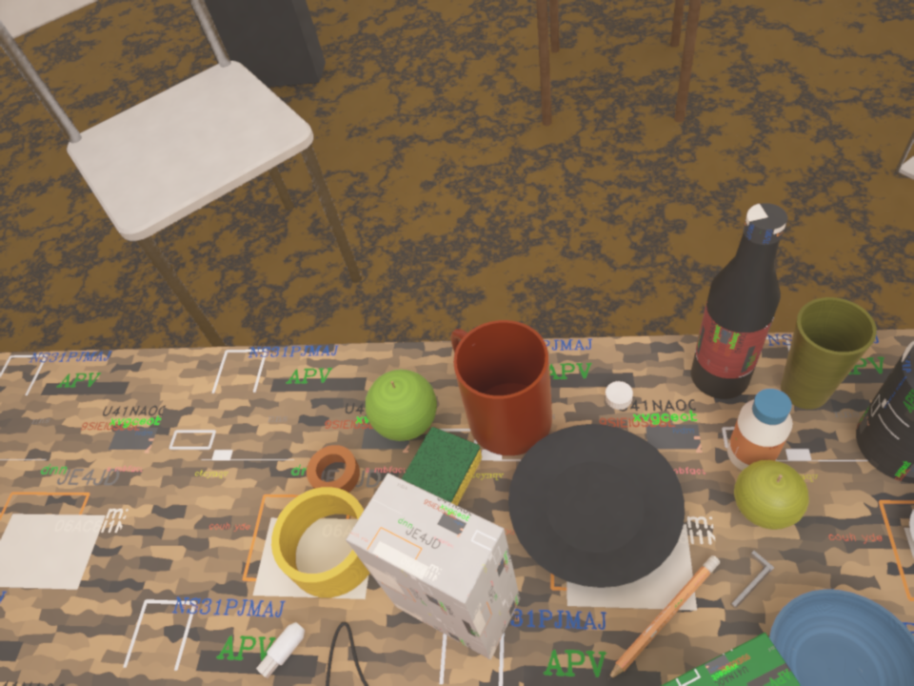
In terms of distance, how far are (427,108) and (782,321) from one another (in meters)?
1.261

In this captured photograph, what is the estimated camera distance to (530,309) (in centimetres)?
167.5

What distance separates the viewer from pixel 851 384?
0.710 meters

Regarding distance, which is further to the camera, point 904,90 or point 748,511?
point 904,90

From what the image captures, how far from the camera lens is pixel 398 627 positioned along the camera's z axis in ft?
2.074

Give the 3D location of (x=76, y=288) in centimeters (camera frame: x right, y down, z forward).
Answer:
(-106.7, -15.4, 194.6)

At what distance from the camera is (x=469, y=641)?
58.3cm

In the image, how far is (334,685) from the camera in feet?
2.004

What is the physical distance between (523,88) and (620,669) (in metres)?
1.949

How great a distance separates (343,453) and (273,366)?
0.169 metres

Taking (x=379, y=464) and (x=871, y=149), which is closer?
(x=379, y=464)

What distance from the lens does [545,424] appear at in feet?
2.302

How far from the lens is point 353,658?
61.9 cm

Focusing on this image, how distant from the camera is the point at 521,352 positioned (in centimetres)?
70.9

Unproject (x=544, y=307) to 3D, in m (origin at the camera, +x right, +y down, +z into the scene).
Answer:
(0.210, -0.086, 1.672)

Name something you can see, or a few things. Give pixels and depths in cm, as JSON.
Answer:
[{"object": "bottle", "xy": [761, 429], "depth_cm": 61.4}]

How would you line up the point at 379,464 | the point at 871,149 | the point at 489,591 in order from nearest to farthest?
the point at 489,591, the point at 379,464, the point at 871,149

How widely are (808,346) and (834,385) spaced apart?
0.067m
